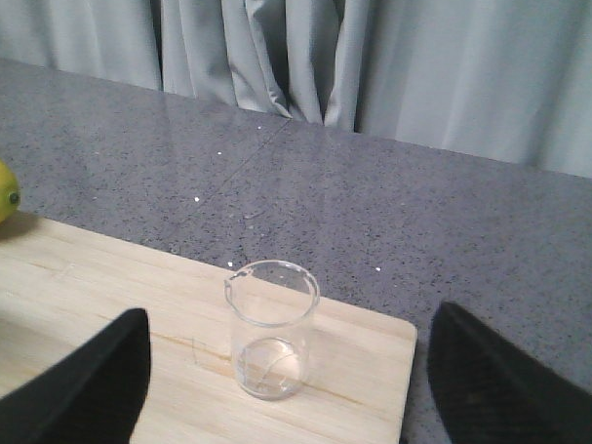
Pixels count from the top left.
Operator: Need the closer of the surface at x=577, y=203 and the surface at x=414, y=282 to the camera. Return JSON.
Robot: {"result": "surface at x=414, y=282"}
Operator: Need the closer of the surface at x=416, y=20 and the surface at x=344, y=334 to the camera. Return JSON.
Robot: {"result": "surface at x=344, y=334"}
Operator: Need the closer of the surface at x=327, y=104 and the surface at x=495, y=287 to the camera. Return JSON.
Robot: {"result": "surface at x=495, y=287"}
